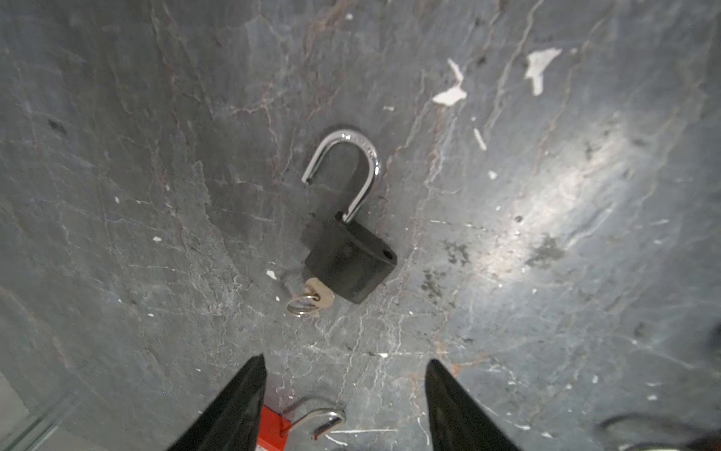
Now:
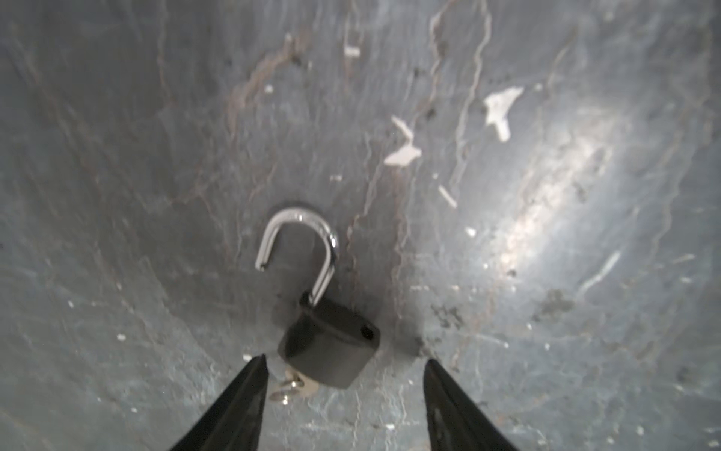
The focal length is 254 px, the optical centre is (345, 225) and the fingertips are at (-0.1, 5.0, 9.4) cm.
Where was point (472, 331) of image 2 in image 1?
[474, 269]
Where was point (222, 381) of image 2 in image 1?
[241, 294]
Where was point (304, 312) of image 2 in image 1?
[338, 226]
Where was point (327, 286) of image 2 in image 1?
[359, 209]
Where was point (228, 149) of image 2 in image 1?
[301, 68]
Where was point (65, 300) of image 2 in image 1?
[112, 195]
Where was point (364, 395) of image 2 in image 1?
[367, 321]
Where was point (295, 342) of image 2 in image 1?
[323, 254]
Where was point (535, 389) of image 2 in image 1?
[516, 330]
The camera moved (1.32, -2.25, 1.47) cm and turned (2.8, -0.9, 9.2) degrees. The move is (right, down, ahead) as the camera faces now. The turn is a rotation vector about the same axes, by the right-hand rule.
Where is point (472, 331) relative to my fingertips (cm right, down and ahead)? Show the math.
In image 1: (474, 269)
Lens distortion: small
With the camera's turn undone = (474, 269) rotated by (-2.8, 0.9, -9.2) degrees = (487, 260)
Disparity in y = 260 - 331 = -71 px
Pixels from centre = 260 - 225 = 35 px
Depth = (focal length * move down - pixels from centre * move ahead) / disparity = (254 * (-2.25) - 35 * 1.47) / (-71) = (-571.5 - 51.45) / (-71) = -622.95 / (-71) = 8.8 cm
Right of the camera ~ 4.4 cm
Down from the camera ~ 3.4 cm
Offset = (right, down, depth) - fingertips = (4.4, 3.4, 8.8) - (-0.1, 5.0, 9.4) = (4.5, -1.6, -0.6) cm
Between the fingers? maybe
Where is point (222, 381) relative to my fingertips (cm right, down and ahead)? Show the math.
In image 1: (241, 294)
Lens distortion: small, but non-square pixels can throw off triangulation
Estimated depth ~ 13.2 cm
Right of the camera ~ -6.3 cm
Down from the camera ~ 7.6 cm
Offset = (right, down, depth) - fingertips = (-6.3, 7.6, 13.2) - (-0.1, 5.0, 9.4) = (-6.2, 2.6, 3.8) cm
Between the fingers? no
